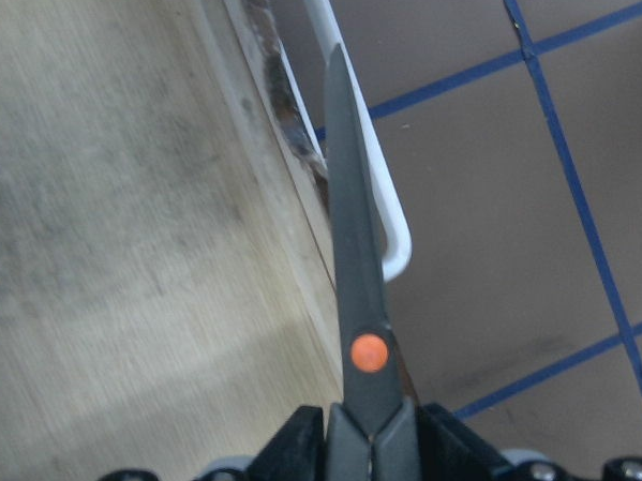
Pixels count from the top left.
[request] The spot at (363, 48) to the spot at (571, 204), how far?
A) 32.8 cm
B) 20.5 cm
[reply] B) 20.5 cm
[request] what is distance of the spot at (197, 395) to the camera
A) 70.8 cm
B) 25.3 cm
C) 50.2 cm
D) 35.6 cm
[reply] B) 25.3 cm
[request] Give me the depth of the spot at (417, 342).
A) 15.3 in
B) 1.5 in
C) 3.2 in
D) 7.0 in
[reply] A) 15.3 in
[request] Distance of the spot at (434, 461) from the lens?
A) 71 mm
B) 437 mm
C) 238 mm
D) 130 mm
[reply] D) 130 mm
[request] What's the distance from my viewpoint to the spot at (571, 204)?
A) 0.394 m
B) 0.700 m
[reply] A) 0.394 m
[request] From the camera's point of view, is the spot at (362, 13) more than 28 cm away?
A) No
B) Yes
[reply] B) Yes
